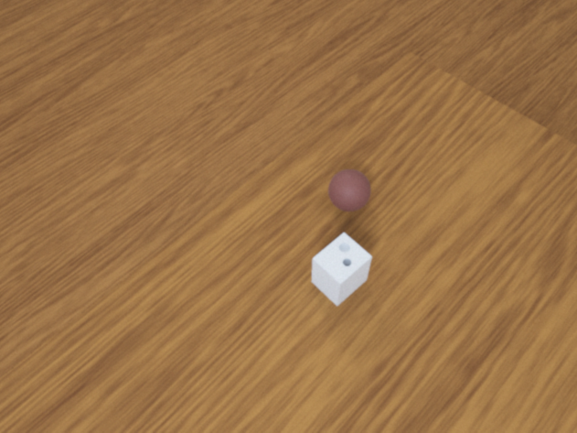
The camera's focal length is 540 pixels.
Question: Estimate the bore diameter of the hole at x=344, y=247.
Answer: 15 millimetres

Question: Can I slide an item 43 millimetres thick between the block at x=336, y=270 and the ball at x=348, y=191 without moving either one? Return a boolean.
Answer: true

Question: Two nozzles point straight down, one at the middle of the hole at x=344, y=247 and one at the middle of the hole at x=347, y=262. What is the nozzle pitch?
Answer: 23 millimetres

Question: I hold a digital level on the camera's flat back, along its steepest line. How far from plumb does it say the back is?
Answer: 56 deg

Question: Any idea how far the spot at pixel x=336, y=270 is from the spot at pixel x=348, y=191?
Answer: 143 millimetres

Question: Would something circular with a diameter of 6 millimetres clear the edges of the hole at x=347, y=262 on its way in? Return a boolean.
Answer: true

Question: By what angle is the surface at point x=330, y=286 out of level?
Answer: 90 deg

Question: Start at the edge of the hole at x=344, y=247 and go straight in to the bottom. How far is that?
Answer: 6 millimetres

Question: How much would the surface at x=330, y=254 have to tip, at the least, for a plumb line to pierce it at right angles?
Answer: 0 deg

